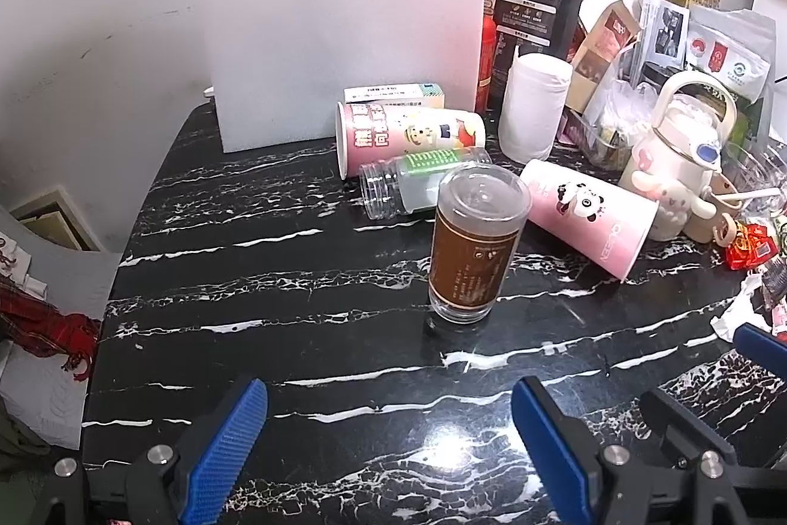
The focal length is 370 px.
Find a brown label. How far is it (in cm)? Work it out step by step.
Location: (468, 267)
Opposite edges: (432, 254), (504, 273)
Size in pixels = √((504 - 432)² + (273 - 254)²) = 74 px
True size ≈ 5.1 cm
Distance = focal length · true size / size in pixels = 370 · 5.1 / 74 = 25.5 cm
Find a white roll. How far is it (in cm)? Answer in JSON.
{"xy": [538, 86], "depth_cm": 35.4}
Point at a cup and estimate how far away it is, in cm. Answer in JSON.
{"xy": [594, 216], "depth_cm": 29.0}
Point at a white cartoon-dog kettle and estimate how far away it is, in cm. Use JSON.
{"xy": [674, 162], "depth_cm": 27.4}
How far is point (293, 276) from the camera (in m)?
0.33
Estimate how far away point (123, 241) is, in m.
0.81
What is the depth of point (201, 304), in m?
0.31
